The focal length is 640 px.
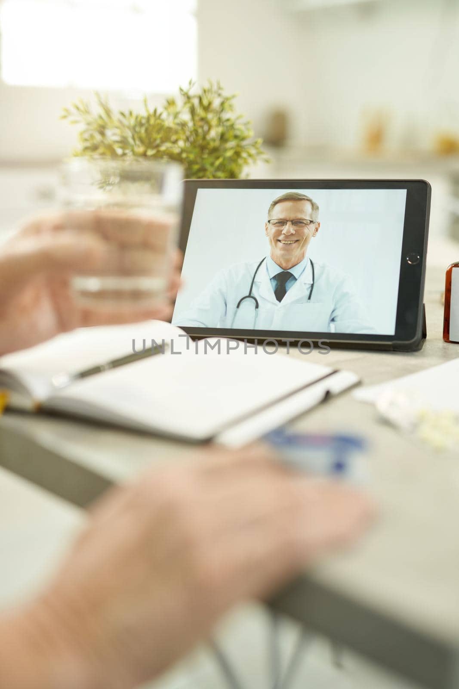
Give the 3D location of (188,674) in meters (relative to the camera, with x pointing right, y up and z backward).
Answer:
(-0.08, -0.62, -1.22)

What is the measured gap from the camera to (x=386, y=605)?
0.31m

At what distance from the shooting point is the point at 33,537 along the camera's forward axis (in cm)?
164

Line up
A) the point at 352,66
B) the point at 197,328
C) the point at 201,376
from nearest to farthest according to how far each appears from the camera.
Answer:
the point at 201,376, the point at 197,328, the point at 352,66

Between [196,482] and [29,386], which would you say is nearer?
[196,482]

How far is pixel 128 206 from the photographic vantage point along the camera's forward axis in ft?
1.73

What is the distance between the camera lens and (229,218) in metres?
0.86

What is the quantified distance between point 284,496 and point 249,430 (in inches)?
5.3

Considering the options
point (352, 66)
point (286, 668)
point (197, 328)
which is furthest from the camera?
point (352, 66)

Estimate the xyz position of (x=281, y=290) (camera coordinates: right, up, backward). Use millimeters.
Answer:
(65, 68, -803)

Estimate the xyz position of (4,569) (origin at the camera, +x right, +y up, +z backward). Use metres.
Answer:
(-0.52, -0.52, -1.48)

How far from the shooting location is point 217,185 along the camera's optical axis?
2.92 ft

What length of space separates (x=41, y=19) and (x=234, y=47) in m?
1.66

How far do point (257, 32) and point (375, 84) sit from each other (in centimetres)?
104

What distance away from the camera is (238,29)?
507 centimetres

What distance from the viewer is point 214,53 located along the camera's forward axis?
4.91 metres

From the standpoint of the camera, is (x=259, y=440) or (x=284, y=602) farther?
(x=259, y=440)

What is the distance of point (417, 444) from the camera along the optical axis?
1.65ft

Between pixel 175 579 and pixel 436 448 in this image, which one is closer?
pixel 175 579

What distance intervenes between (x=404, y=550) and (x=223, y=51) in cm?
520

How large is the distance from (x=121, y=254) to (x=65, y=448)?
159mm

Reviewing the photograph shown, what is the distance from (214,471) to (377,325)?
0.45 meters

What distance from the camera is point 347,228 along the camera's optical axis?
825 mm
